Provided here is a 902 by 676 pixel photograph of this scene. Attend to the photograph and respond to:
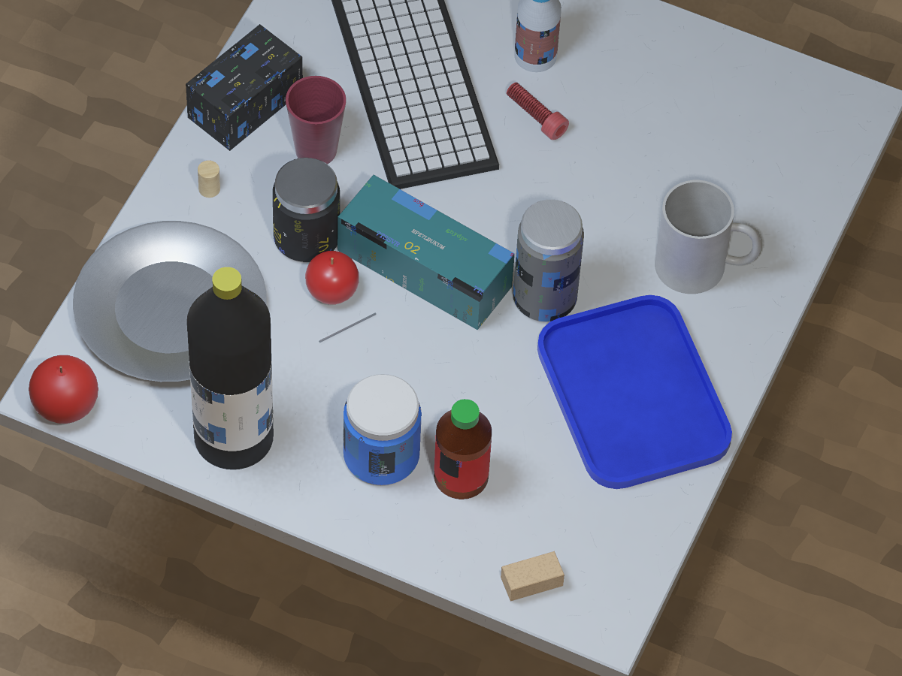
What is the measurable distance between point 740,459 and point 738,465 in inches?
0.40

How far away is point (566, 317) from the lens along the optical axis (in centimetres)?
389.8

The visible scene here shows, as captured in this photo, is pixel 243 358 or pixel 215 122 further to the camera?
pixel 215 122

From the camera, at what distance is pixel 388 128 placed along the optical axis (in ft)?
13.226

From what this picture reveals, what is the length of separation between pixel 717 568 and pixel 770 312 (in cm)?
68.5

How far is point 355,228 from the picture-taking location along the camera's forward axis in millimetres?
3894

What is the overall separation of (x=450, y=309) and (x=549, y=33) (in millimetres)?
374

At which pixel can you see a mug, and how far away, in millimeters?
[698, 237], 3845 millimeters

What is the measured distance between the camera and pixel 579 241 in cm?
381.4

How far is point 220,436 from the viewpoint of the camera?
12.257 feet

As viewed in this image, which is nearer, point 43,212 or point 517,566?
point 517,566

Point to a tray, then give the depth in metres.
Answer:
(634, 391), 3.860 metres

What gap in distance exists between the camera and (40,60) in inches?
194.77

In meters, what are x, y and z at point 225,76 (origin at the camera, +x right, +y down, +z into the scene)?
(-0.261, -0.304, 4.003)

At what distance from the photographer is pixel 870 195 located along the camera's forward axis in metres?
4.861

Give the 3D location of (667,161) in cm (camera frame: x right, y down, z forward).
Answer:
(25.3, -20.6, 403.8)

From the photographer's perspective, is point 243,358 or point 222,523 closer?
point 243,358

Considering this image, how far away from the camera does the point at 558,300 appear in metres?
3.871

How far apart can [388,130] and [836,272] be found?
38.74 inches
